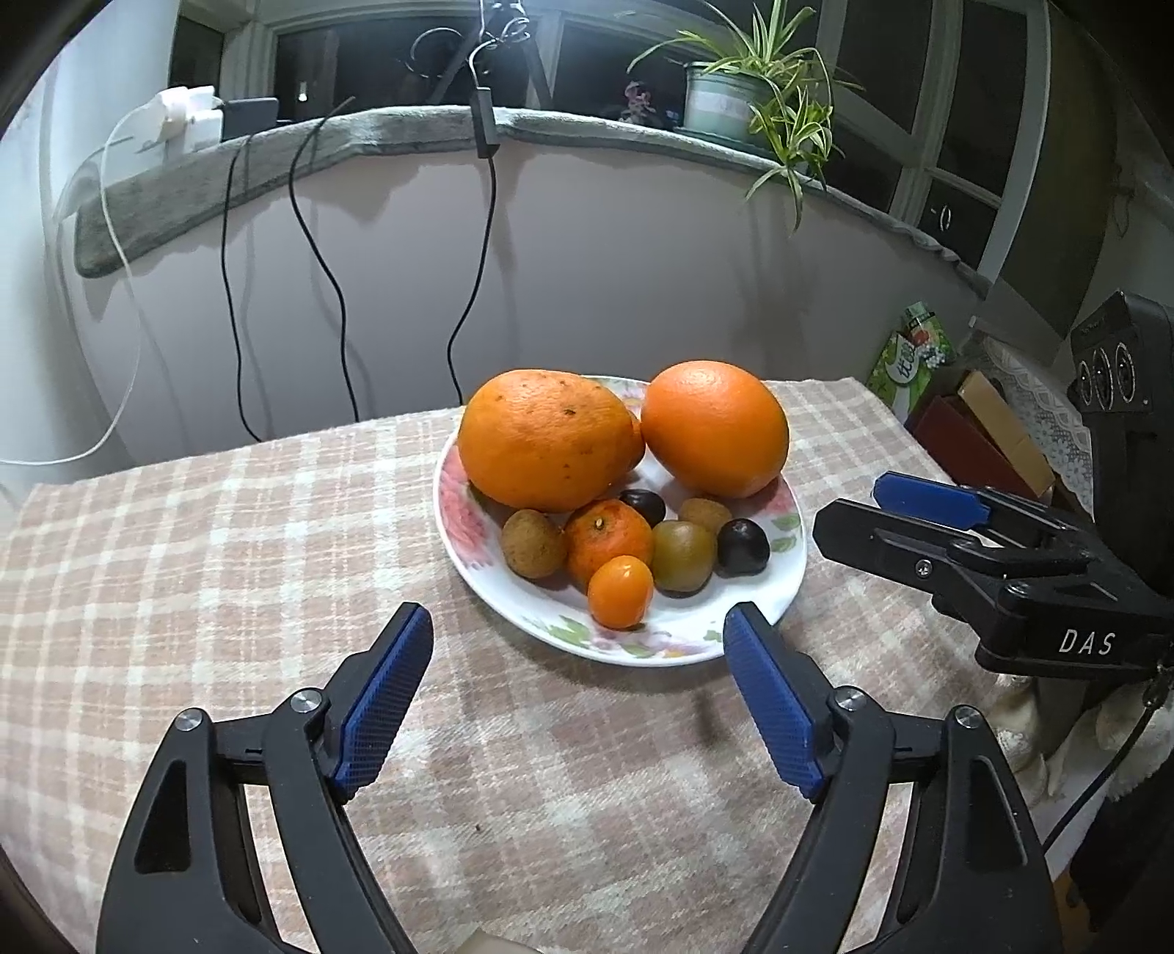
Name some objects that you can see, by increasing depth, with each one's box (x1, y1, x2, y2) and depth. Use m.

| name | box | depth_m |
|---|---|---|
| large orange fruit | [456, 370, 633, 513] | 0.162 |
| white floral plate | [434, 377, 806, 667] | 0.164 |
| brown round fruit | [501, 509, 567, 580] | 0.166 |
| large orange fruit | [564, 499, 653, 586] | 0.177 |
| black round fruit | [717, 518, 771, 575] | 0.184 |
| brown round fruit | [651, 520, 717, 594] | 0.184 |
| large orange fruit | [641, 360, 789, 498] | 0.189 |
| brown round fruit | [678, 498, 733, 536] | 0.204 |
| black round fruit | [619, 488, 666, 527] | 0.205 |
| green snack package | [902, 302, 957, 369] | 0.590 |
| green snack package | [867, 332, 932, 423] | 0.650 |

